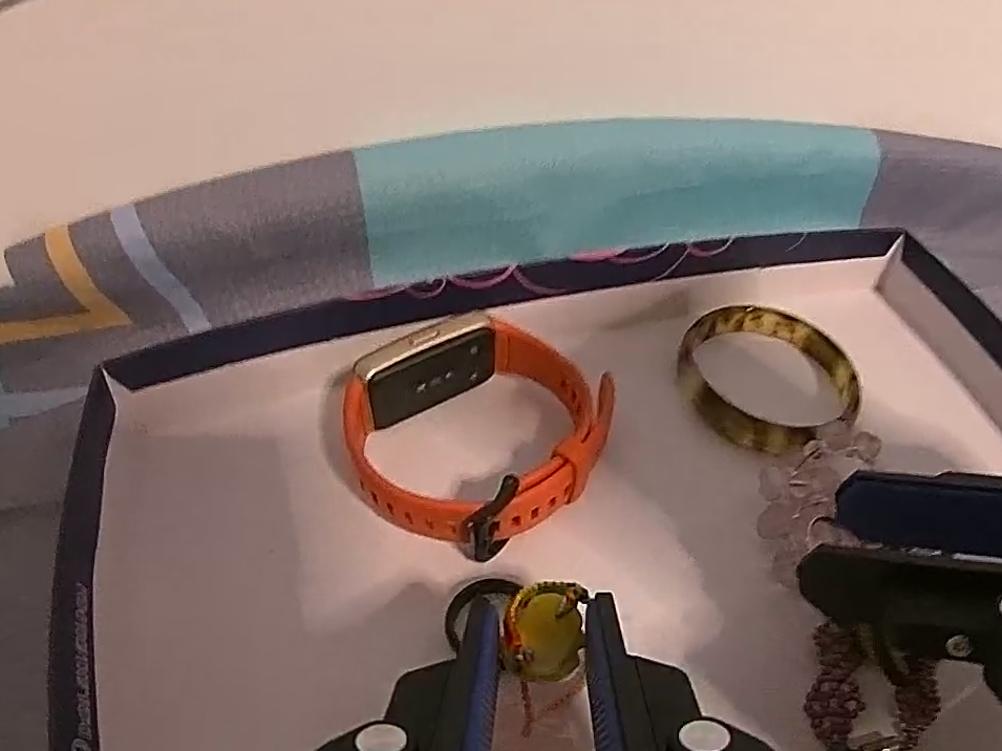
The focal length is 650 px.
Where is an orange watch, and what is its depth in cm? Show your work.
Location: (441, 360)
Opposite edges: (351, 373), (582, 488)
Apparent size = sqrt((582 - 351)^2 + (488 - 373)^2) = 258 px
Actual size ≈ 6.7 cm
Distance = focal length * actual size / apparent size = 650 * 6.7 / 258 = 16.9 cm
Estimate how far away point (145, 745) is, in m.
0.114
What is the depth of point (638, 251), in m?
0.195
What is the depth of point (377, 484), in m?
0.150
